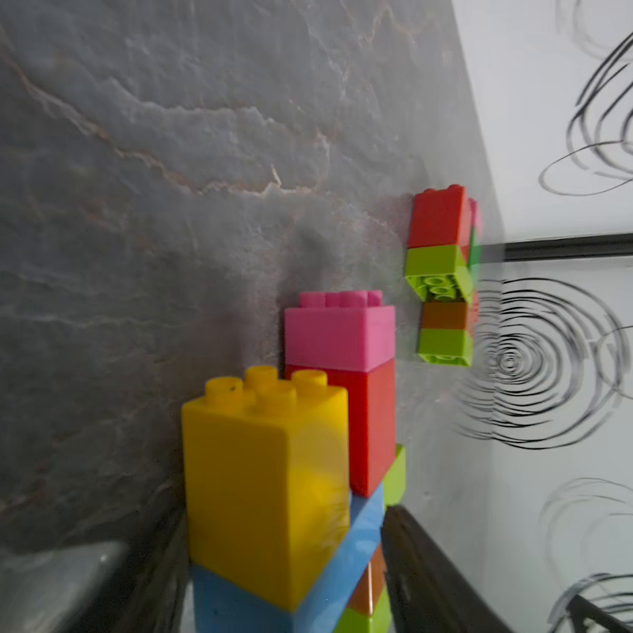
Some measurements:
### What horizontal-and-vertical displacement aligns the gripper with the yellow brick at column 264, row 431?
4 millimetres left / 34 millimetres up

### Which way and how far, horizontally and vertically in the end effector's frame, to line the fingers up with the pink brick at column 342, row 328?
18 millimetres right / 34 millimetres up

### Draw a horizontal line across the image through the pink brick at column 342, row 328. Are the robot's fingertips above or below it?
below

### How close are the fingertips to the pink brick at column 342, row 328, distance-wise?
54 millimetres

